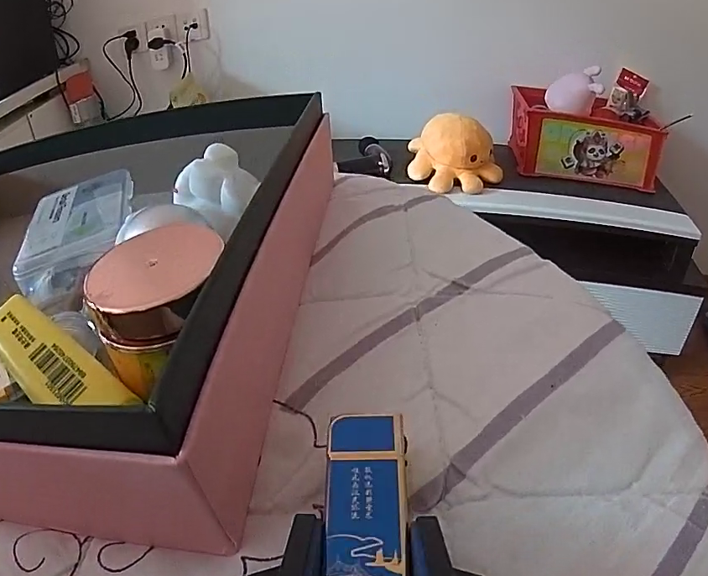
Relative to the camera, the point at column 259, row 221 sits at a depth of 16.8cm.
The point at column 259, row 221 and the point at column 269, row 117 are 14.8cm apart.
Seen from the camera, the point at column 413, row 300 lies at a depth of 20.9cm.
The photo places the point at column 549, row 570 at a depth of 11.2cm.
Comparing the point at column 269, row 117 with the point at column 374, row 112, the nearer to the camera is the point at column 269, row 117.
